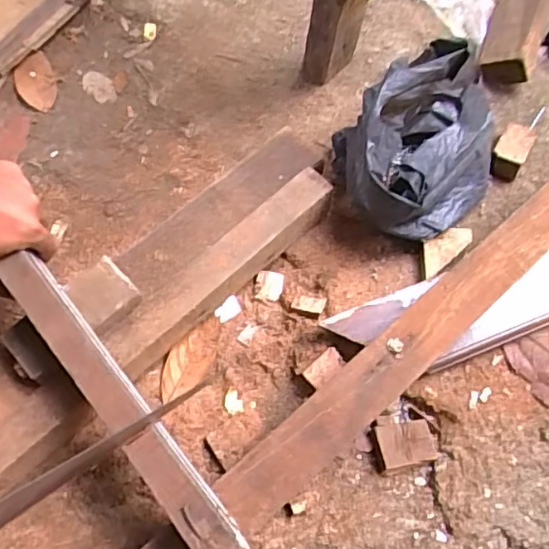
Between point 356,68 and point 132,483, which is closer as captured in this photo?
point 132,483

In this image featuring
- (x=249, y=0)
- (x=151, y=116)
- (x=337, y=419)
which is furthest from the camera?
(x=249, y=0)

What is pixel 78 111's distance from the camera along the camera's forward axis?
70.2 cm

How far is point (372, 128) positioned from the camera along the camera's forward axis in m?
0.564

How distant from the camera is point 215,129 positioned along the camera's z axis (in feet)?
2.297

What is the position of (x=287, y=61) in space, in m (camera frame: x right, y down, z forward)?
(0.016, -0.269, 0.738)

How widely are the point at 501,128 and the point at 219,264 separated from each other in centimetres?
38.9

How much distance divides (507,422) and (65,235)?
50.5 cm

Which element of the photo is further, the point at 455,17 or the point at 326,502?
the point at 455,17

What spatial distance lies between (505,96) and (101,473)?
64.0 cm

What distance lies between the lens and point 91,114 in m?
0.703

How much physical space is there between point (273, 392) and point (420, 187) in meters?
0.266

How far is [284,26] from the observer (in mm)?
761

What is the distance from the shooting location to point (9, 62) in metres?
0.704

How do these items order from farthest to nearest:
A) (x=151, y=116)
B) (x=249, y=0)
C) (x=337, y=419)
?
(x=249, y=0) → (x=151, y=116) → (x=337, y=419)

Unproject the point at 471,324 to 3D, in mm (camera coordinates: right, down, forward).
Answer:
(189, 48, 561)

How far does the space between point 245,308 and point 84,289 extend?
173mm

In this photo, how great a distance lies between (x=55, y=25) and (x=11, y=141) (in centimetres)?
16.7

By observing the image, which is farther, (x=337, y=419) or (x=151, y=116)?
(x=151, y=116)

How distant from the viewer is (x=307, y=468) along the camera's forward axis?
1.667 feet

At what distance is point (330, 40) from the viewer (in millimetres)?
659

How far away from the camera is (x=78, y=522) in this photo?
1.761ft

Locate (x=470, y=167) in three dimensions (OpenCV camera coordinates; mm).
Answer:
(213, -116, 635)
